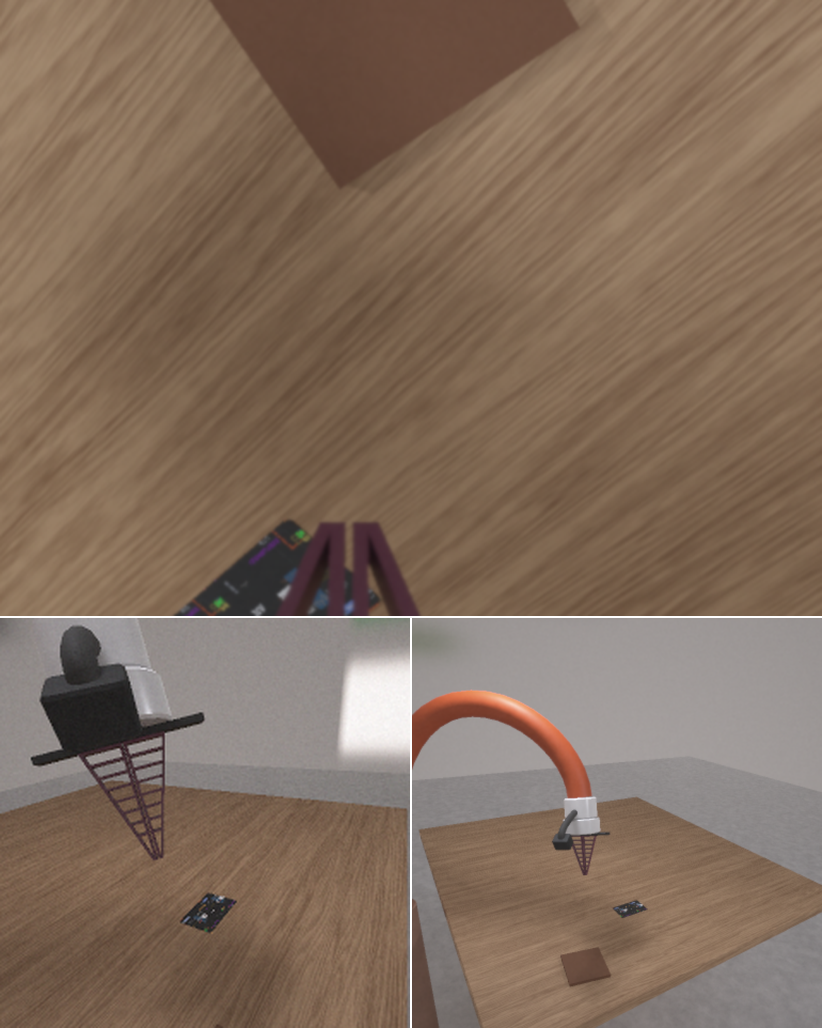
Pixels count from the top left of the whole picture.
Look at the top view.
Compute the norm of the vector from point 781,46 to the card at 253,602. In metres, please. Approximately 0.289 m.
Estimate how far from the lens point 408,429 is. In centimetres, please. 32.6 cm from the camera.
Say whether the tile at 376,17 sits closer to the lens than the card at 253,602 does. Yes
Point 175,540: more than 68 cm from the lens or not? No
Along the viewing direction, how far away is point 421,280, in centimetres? 30.5 cm or so.
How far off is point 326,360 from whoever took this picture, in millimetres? Roughly 320 mm from the viewpoint.
